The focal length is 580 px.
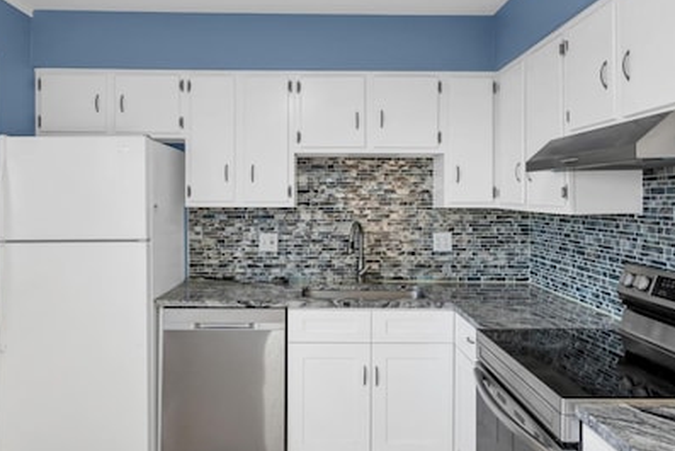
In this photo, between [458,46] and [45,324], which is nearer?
[45,324]

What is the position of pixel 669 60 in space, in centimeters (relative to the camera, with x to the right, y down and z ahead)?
(95, -48, 170)

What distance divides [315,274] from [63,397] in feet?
5.03

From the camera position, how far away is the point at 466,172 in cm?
333

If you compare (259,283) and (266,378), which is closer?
(266,378)

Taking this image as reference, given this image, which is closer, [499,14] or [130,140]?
[130,140]

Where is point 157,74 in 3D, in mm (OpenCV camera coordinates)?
(-1027, -862, 3187)

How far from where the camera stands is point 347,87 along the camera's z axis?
129 inches

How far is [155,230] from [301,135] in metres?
0.98

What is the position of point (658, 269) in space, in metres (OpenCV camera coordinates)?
(1.17, 0.16, 2.17)

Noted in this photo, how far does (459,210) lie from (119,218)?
6.60ft

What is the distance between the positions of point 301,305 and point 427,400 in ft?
2.65

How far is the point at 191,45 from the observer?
3.23m

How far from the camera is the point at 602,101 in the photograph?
210 centimetres

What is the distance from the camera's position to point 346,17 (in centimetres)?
331

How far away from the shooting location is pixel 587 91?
7.26 feet

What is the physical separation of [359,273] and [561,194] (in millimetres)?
1399

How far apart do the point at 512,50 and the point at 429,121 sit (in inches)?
22.7

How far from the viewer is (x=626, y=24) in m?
1.94

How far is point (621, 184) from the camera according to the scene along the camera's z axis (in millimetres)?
2373

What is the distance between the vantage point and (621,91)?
1969mm
